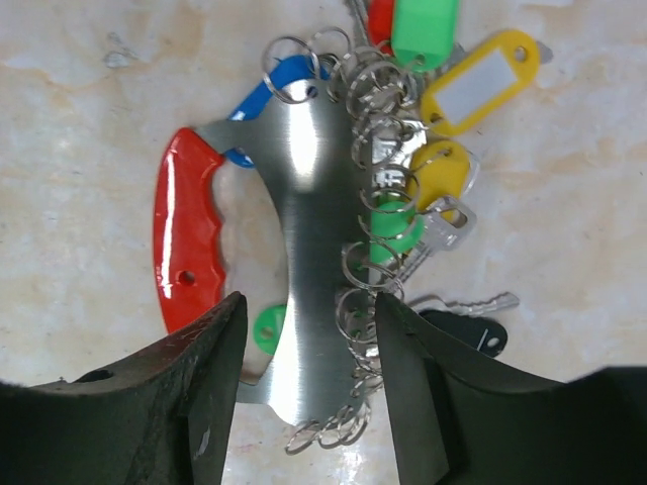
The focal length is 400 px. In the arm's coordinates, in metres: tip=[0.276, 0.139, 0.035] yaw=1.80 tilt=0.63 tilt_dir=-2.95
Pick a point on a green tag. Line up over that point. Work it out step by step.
Green tag: at (423, 22)
Spot straight below the gripper: (312, 283)
Error right in the picture ≈ 0.038 m
Error up in the picture ≈ 0.099 m
Picture right, in the arm's axes = (cos(yaw), sin(yaw)) = (cos(1.80), sin(1.80)) = (-0.227, 0.974)
Picture up, in the arm's axes = (-sin(yaw), cos(yaw)) = (-0.974, -0.227)
Move = error right × picture right + error up × picture up = 0.038 × (-0.227, 0.974) + 0.099 × (-0.974, -0.227) = (-0.105, 0.015) m
Goal = tip + move = (0.276, 0.139) + (-0.105, 0.015) = (0.171, 0.154) m
Length of the move = √((-0.105)² + 0.015²) = 0.106 m
Lined up before the move (within 0.02 m)? 0.106 ≥ 0.02, so no
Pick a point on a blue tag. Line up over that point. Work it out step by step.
Blue tag: at (295, 68)
Spot straight below the gripper: (312, 283)
Error right in the picture ≈ -0.007 m
Error up in the picture ≈ 0.083 m
Picture right, in the arm's axes = (cos(yaw), sin(yaw)) = (cos(1.80), sin(1.80)) = (-0.227, 0.974)
Picture up, in the arm's axes = (-sin(yaw), cos(yaw)) = (-0.974, -0.227)
Move = error right × picture right + error up × picture up = -0.007 × (-0.227, 0.974) + 0.083 × (-0.974, -0.227) = (-0.079, -0.026) m
Goal = tip + move = (0.276, 0.139) + (-0.079, -0.026) = (0.197, 0.113) m
Length of the move = √((-0.079)² + (-0.026)²) = 0.083 m
Lined up before the move (within 0.02 m)? 0.083 ≥ 0.02, so no
